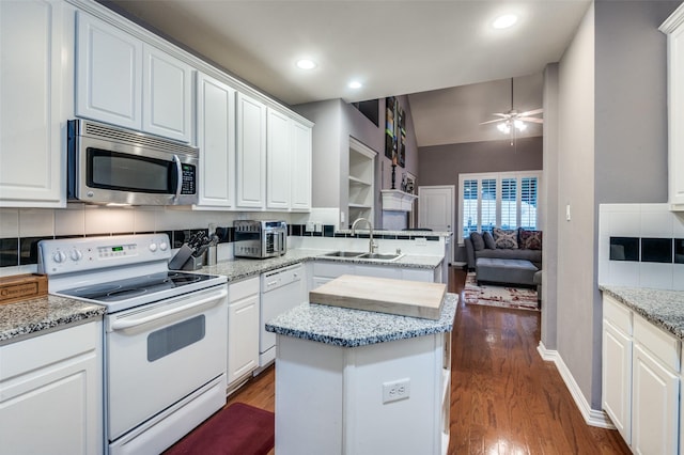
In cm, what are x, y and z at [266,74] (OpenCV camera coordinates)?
(-71, -145, 304)

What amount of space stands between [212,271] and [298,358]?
55.4 inches

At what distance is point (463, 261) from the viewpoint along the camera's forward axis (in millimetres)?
8039

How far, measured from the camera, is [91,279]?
69.6 inches

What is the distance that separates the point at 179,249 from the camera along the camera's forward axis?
2385mm

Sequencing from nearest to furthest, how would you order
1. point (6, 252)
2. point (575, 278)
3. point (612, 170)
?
point (6, 252)
point (612, 170)
point (575, 278)

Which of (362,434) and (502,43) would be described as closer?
(362,434)

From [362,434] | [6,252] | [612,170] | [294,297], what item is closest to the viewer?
[362,434]

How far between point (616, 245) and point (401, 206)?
408 centimetres

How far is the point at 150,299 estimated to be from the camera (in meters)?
1.58

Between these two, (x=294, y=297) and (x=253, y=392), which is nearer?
(x=253, y=392)

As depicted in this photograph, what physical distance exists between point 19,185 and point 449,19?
2.58 metres

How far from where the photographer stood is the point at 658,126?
180 cm

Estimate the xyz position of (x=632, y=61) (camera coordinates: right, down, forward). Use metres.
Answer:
(1.66, -0.95, 1.84)

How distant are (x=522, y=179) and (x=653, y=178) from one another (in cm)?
639

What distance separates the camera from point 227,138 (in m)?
2.48

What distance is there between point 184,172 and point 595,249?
8.48ft

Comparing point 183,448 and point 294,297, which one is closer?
point 183,448

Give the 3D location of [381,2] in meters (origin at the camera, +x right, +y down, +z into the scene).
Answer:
(0.25, -1.42, 2.03)

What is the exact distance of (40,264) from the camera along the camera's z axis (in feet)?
5.26

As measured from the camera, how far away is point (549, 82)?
108 inches

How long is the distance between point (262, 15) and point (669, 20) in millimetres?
2339

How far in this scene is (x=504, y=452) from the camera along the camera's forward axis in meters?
1.72
